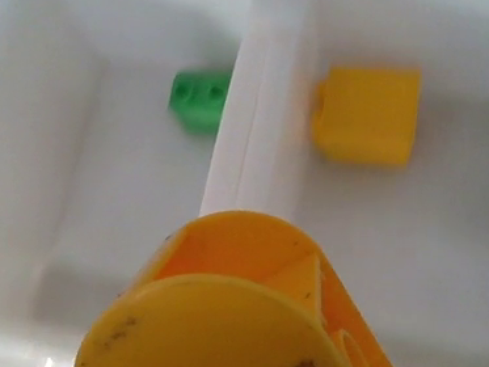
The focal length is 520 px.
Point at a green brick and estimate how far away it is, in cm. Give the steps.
Location: (198, 92)
Opposite edges: (191, 131), (203, 72)
Size in pixels = √((203 - 191)² + (131 - 72)²) = 60 px
Physical size ≈ 2.9 cm
Depth = focal length × physical size / size in pixels = 520 × 2.9 / 60 = 25.1 cm
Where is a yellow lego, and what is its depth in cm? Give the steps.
Location: (363, 125)
Opposite edges: (363, 164), (367, 67)
Size in pixels = √((367 - 363)² + (164 - 67)²) = 97 px
Physical size ≈ 4.1 cm
Depth = focal length × physical size / size in pixels = 520 × 4.1 / 97 = 22.0 cm
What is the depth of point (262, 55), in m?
0.179
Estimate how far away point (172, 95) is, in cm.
23.6
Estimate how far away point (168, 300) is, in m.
0.063
